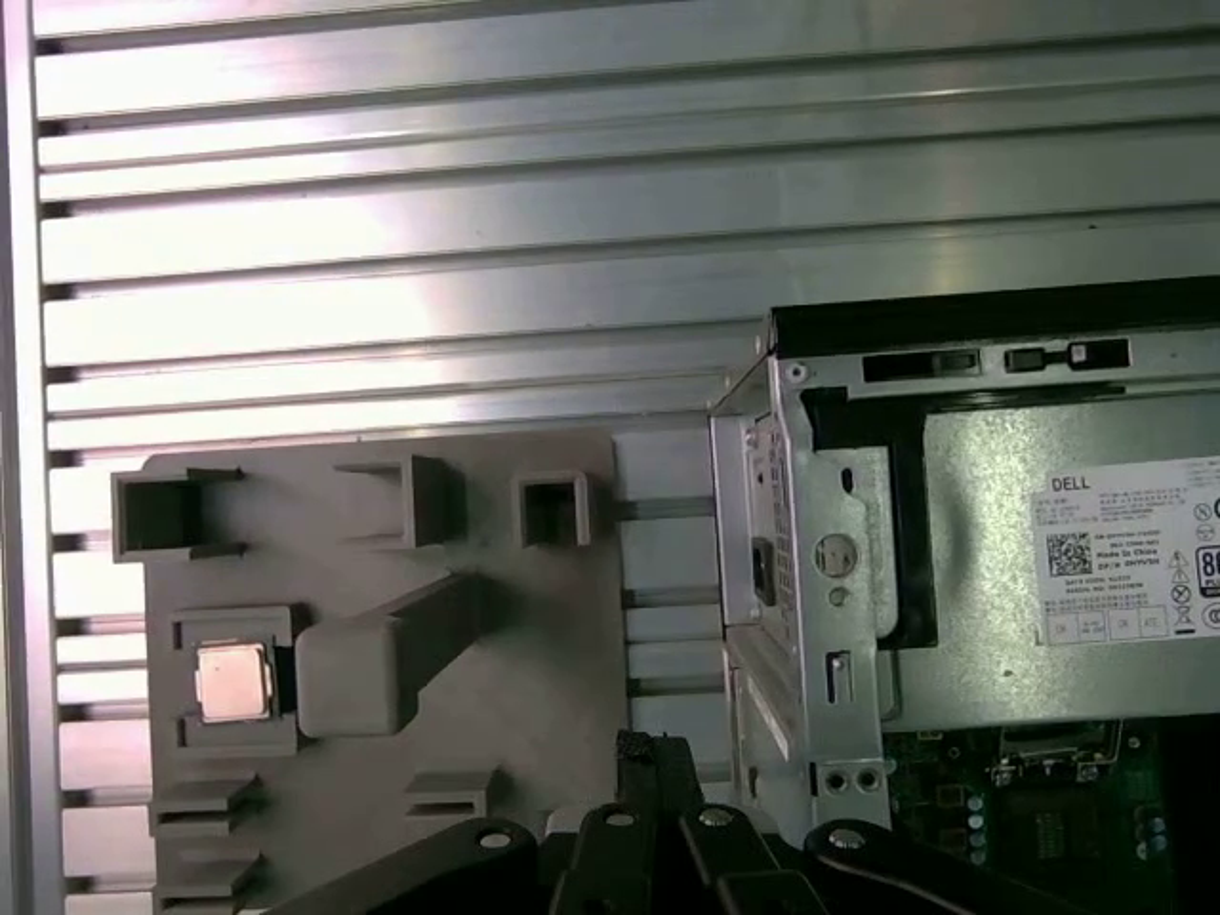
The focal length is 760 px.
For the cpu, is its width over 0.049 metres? nope
